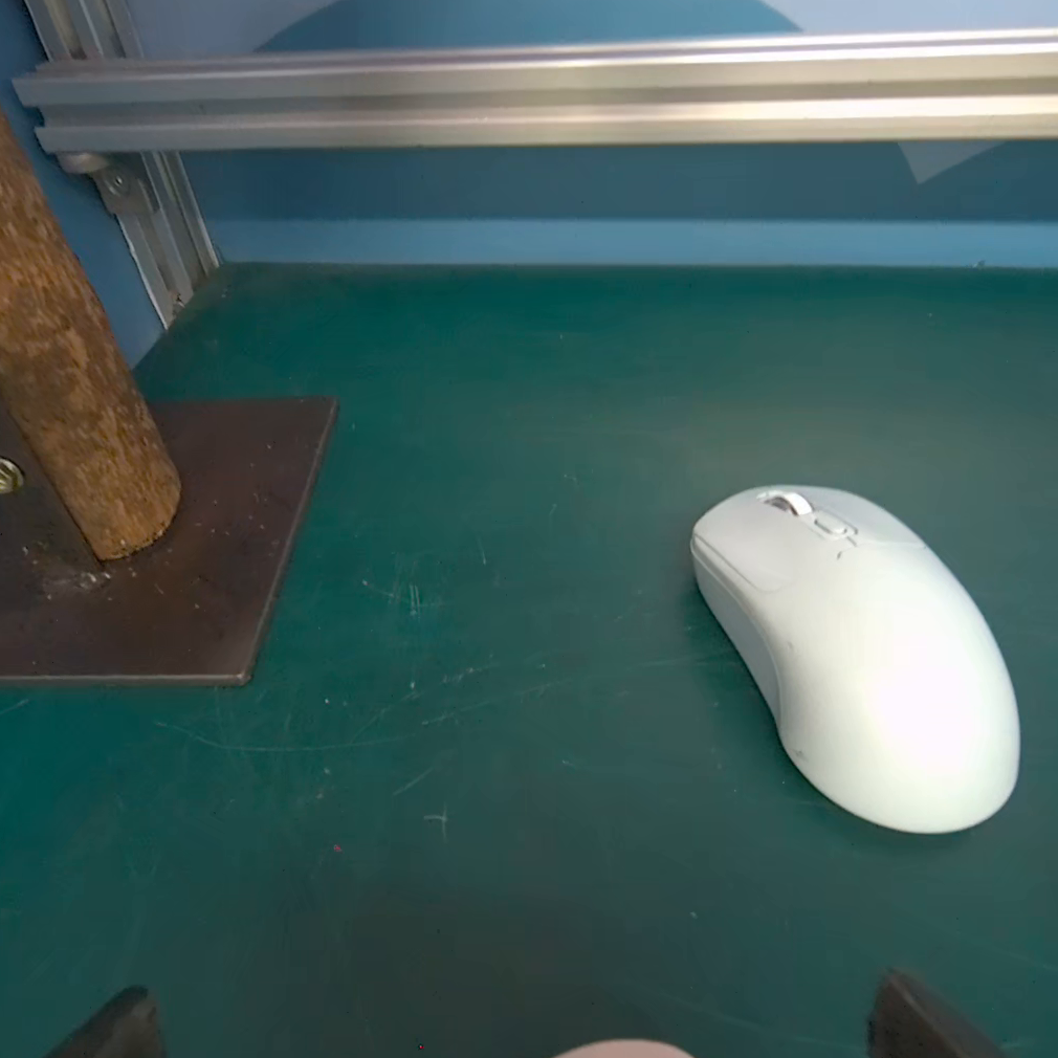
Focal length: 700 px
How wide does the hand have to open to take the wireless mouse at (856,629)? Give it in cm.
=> Approx. 6.0cm
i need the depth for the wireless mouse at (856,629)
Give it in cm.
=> Approx. 18.8cm
